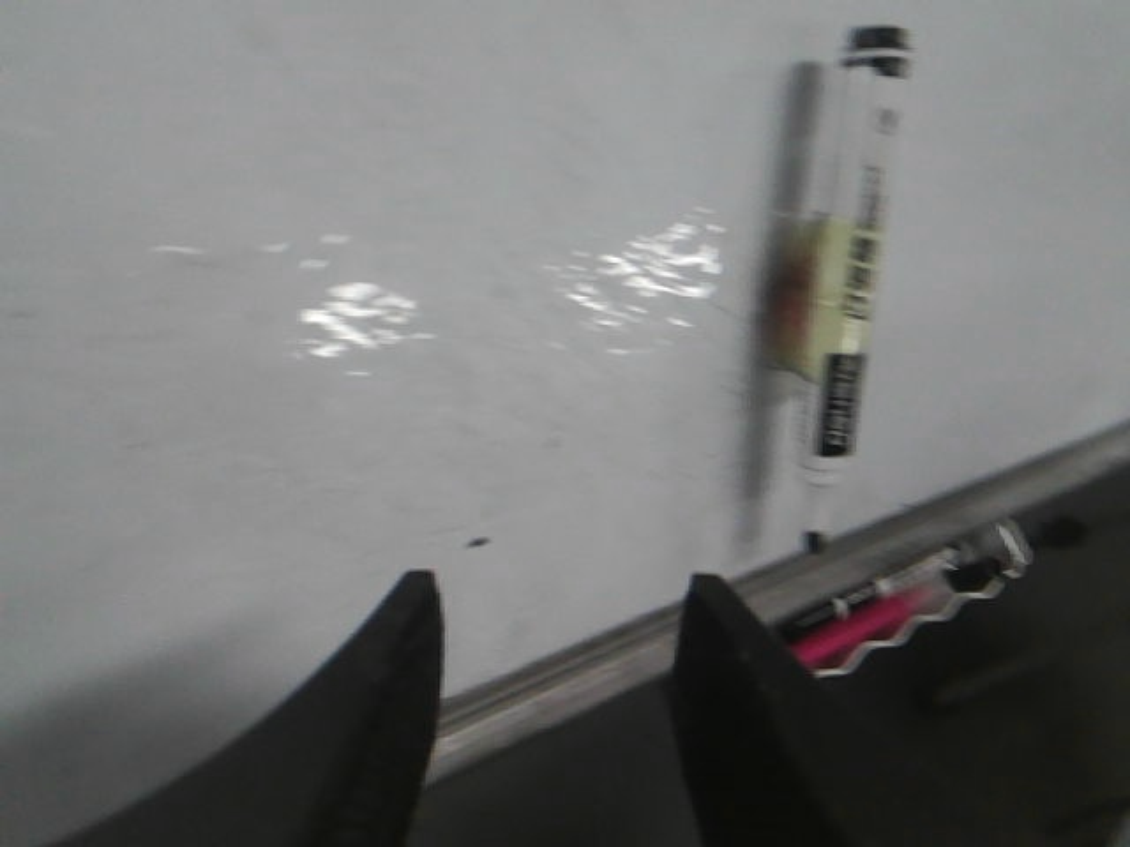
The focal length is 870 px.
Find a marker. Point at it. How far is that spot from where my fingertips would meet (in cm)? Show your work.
Where the fingertips would meet: pixel (563, 635), depth ≈ 11.6 cm
Marker: pixel (825, 299), depth ≈ 23.4 cm
Ahead = object depth − fingertip depth = 23.4 − 11.6 = 11.8 cm
Right of the fingertips ≈ 7.0 cm
Down from the fingertips ≈ -5.7 cm
Straight-line distance = √(ahead² + right² + down²) = √(11.8² + 7.0² + (-5.7)²) = 14.9 cm
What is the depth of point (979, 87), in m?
0.262
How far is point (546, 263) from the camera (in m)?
0.208
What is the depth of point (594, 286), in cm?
21.6
